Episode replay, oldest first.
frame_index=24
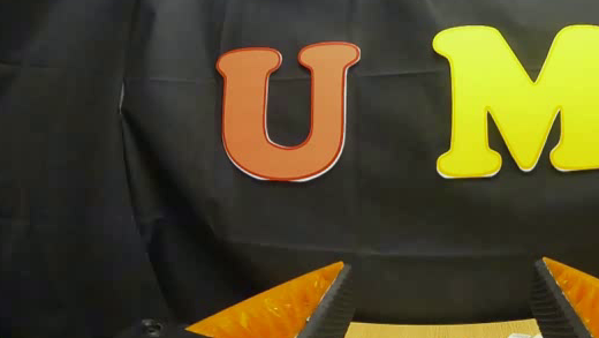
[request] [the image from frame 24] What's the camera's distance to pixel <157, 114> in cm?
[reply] 81.2 cm
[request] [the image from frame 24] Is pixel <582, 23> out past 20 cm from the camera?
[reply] yes
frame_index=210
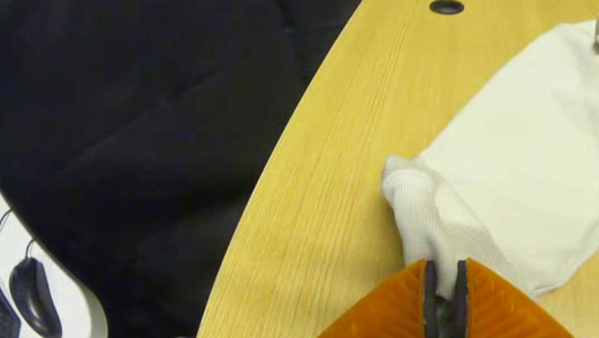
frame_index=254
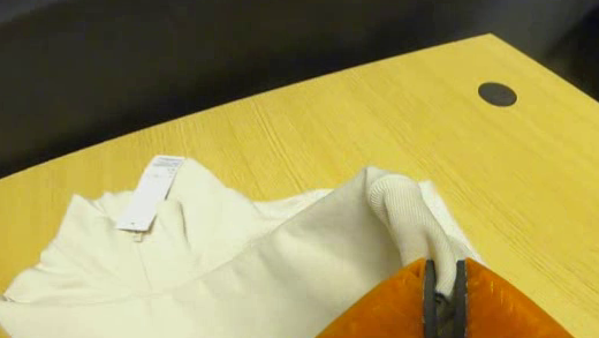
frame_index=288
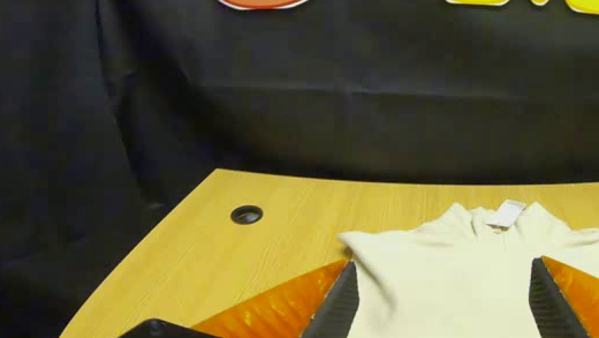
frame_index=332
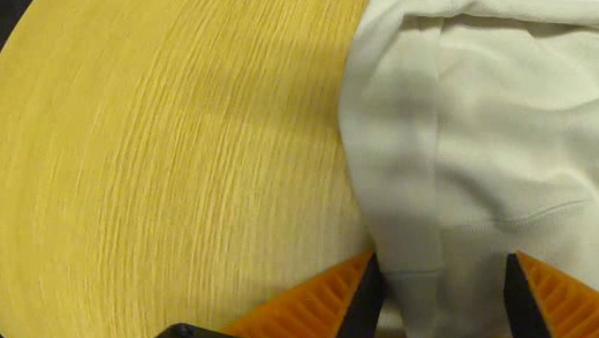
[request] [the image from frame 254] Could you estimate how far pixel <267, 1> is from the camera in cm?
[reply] 39.3 cm
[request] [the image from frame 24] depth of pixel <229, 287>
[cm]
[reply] 83.7 cm
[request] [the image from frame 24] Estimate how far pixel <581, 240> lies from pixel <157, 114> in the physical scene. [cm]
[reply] 93.7 cm
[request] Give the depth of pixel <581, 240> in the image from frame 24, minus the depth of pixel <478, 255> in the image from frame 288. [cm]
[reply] 8.6 cm
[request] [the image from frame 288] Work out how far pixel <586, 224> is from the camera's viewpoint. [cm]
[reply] 45.2 cm
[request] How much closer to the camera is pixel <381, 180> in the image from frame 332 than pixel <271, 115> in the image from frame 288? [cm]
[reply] 53.7 cm
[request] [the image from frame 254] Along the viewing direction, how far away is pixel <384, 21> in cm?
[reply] 47.7 cm
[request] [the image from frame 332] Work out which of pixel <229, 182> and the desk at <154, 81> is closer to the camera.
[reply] pixel <229, 182>
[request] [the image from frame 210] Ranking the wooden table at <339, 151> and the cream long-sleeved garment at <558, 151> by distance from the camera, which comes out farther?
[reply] the wooden table
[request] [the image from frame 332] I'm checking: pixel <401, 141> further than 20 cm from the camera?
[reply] no
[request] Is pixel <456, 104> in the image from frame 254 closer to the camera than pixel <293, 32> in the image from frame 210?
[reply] yes
